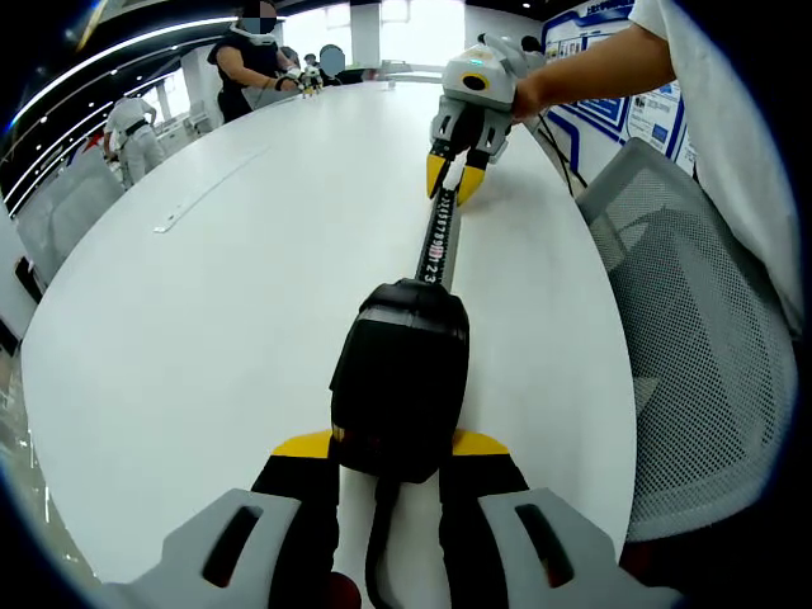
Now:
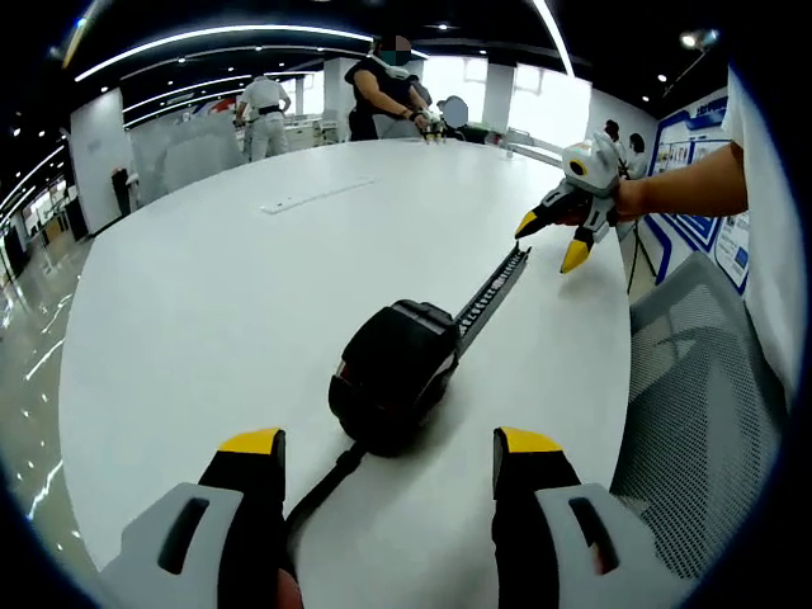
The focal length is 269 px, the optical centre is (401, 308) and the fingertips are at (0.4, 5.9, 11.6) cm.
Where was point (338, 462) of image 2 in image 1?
[377, 499]
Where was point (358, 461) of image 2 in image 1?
[397, 491]
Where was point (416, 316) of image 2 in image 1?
[411, 317]
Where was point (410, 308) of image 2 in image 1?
[395, 306]
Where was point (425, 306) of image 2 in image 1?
[405, 290]
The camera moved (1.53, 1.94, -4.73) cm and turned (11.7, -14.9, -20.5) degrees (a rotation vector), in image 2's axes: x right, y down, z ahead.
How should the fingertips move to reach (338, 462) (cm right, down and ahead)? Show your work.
Match in image 1: (377, 499)
Lens distortion: too large to triangulate
Depth ≈ 14.6 cm
Right of the camera ≈ -4.0 cm
Down from the camera ≈ 9.7 cm
Offset = (right, down, depth) - fingertips = (-4.0, 9.7, 14.6) - (0.4, 5.9, 11.6) = (-4.4, 3.8, 3.0) cm
Between the fingers? no
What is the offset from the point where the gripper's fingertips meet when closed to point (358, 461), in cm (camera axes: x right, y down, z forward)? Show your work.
Match in image 1: (397, 491)
Lens distortion: large, but it has little effect on this depth
With the camera's turn undone = (397, 491) rotated by (-11.7, 14.9, 20.5) degrees = (385, 581)
Shift in y = 581 - 461 = 120 px
Pixels from centre = 581 - 308 = 273 px
Depth = (focal length * move down - pixels from centre * move ahead) / shift = (269 * 1.94 - 273 * (-4.73)) / 120 = (521.86 - (-1291.29)) / 120 = 1813.15 / 120 = 15.1 cm
Right of the camera ≈ -2.7 cm
Down from the camera ≈ 9.8 cm
Offset = (right, down, depth) - fingertips = (-2.7, 9.8, 15.1) - (0.4, 5.9, 11.6) = (-3.1, 3.9, 3.5) cm
Between the fingers? no
